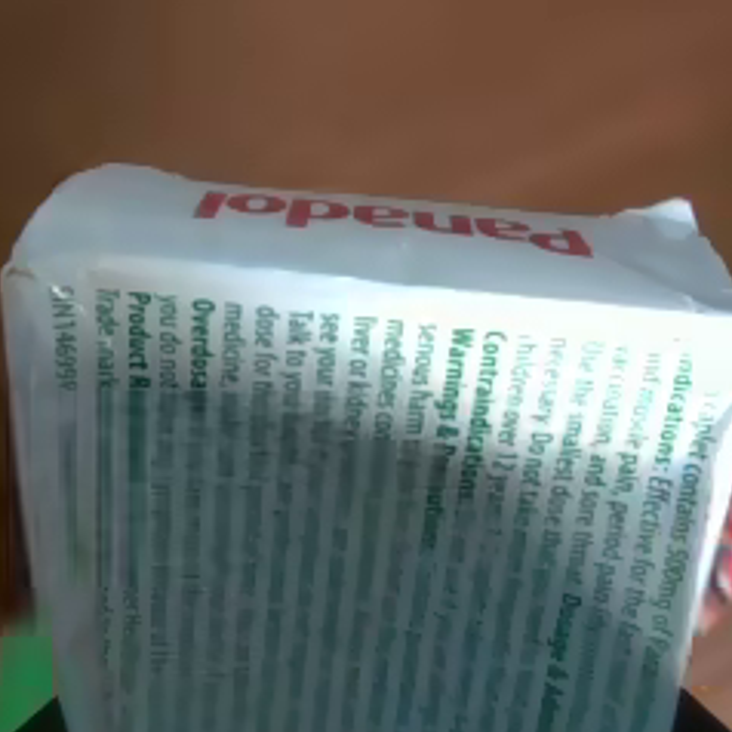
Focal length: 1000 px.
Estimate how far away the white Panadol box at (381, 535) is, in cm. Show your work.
True size: about 5.0 cm
Opposite edges: (29, 535), (721, 535)
Apparent size = 721 - 29 = 692 px
Distance from the camera = focal length * true size / apparent size = 1000 * 5.0 / 692 = 7.2 cm
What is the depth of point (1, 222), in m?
0.312
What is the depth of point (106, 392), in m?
0.069
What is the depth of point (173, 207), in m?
0.074
